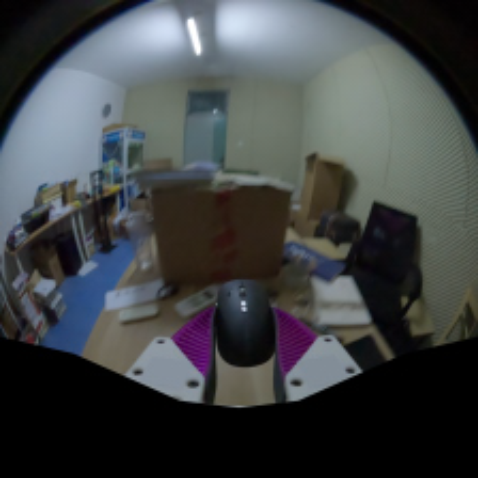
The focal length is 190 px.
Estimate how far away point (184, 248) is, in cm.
52.6
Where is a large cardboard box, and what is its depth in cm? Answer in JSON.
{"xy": [203, 235], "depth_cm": 52.2}
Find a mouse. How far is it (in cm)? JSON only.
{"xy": [244, 323], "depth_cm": 12.4}
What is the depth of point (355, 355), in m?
0.315
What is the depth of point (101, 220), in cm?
211.7
